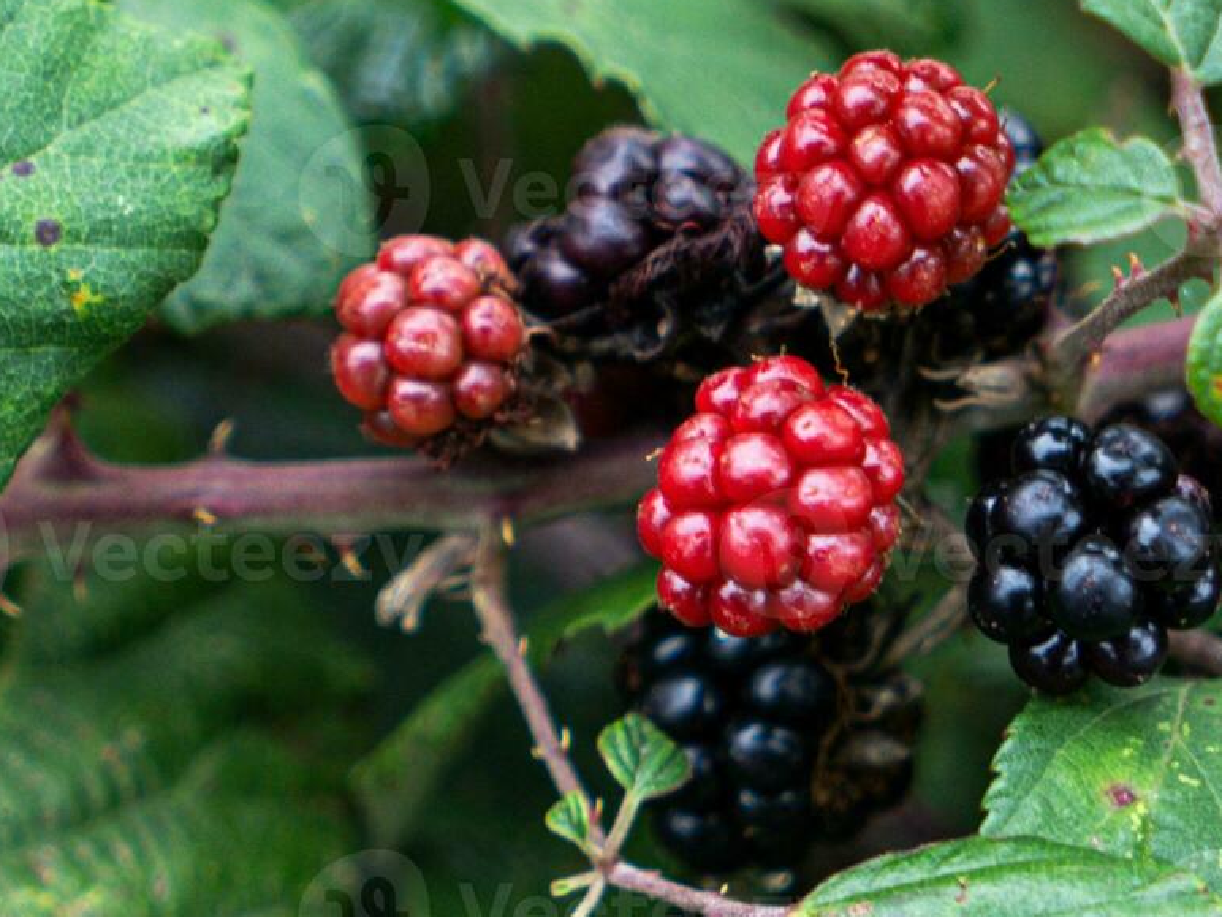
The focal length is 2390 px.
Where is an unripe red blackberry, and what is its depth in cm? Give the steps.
Location: (773, 501)
Edge pixels: (711, 623), (830, 388)
Size in pixels = √((830 − 711)² + (623 − 388)²) = 263 px
Actual size ≈ 1.4 cm
Depth = focal length × actual size / size in pixels = 2390 × 1.4 / 263 = 12.7 cm
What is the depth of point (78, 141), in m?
0.13
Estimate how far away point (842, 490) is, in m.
0.12
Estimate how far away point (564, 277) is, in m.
0.14
